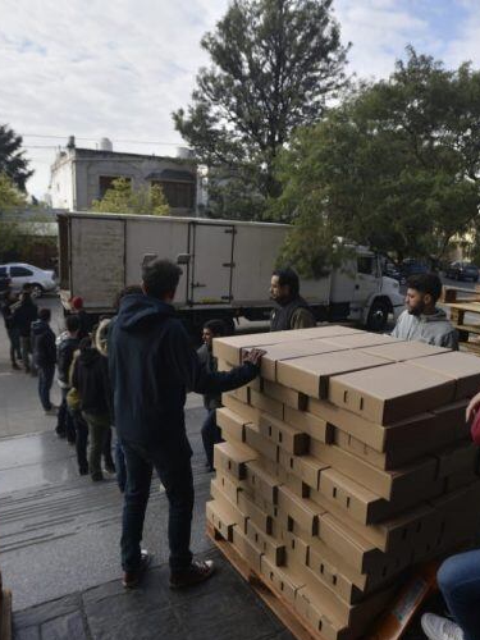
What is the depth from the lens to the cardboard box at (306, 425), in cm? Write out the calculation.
Edge pixels: (284, 411), (333, 437)
Actual span parallel to the image plane: about 30.5 cm
Span in pixels = sqrt((333 - 284)^2 + (437 - 411)^2) = 55 px
Focal length: about 460 px
Distance from the camera = focal length * actual span / span in pixels = 460 * 30.5 / 55 = 255.1 cm
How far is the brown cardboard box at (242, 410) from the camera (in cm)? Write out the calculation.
Edge pixels: (222, 399), (259, 418)
Actual span parallel to the image plane: about 28.5 cm
Span in pixels = sqrt((259 - 222)^2 + (418 - 399)^2) = 42 px
Distance from the camera = focal length * actual span / span in pixels = 460 * 28.5 / 42 = 312.1 cm
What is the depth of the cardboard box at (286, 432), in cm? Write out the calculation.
Edge pixels: (256, 423), (308, 449)
Actual span parallel to the image plane: about 33.8 cm
Span in pixels = sqrt((308 - 256)^2 + (449 - 423)^2) = 58 px
Distance from the camera = focal length * actual span / span in pixels = 460 * 33.8 / 58 = 268.1 cm
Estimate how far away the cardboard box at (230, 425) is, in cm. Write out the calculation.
Edge pixels: (227, 408), (227, 441)
Actual span parallel to the image plane: about 23.3 cm
Span in pixels = 441 - 408 = 33 px
Distance from the camera = focal length * actual span / span in pixels = 460 * 23.3 / 33 = 324.8 cm
